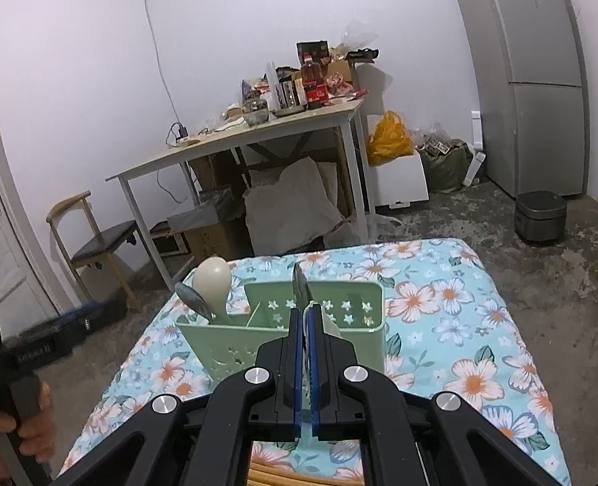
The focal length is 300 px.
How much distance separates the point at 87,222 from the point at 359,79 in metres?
2.128

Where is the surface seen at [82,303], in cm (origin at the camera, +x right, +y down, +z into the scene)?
(-134.6, 37.2, 147.3)

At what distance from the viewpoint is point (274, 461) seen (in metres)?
0.233

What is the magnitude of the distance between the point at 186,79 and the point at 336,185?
5.748ft

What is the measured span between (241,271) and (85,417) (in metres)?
1.064

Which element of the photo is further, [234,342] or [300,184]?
[300,184]

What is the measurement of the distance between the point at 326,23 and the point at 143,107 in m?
1.601

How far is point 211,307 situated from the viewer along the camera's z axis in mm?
301

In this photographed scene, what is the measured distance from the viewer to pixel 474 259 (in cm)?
44.2

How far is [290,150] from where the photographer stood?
2.037 metres

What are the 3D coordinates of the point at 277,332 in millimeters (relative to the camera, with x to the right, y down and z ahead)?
(-16, 68, 219)

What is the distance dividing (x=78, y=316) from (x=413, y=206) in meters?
1.880

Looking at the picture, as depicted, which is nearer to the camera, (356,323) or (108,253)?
(356,323)

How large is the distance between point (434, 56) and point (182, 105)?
2.148 metres

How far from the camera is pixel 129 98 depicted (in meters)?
1.899

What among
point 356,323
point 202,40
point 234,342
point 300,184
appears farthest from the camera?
point 202,40

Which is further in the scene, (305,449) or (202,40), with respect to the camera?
(202,40)

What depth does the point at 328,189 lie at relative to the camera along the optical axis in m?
1.659

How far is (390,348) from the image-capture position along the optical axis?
325 millimetres

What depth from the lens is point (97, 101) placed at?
1.599 metres

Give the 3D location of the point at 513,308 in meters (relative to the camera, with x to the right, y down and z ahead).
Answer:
(0.805, 0.247, 0.892)

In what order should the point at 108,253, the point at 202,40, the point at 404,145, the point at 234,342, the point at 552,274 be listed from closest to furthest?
1. the point at 234,342
2. the point at 552,274
3. the point at 108,253
4. the point at 404,145
5. the point at 202,40

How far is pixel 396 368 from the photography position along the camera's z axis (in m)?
0.305
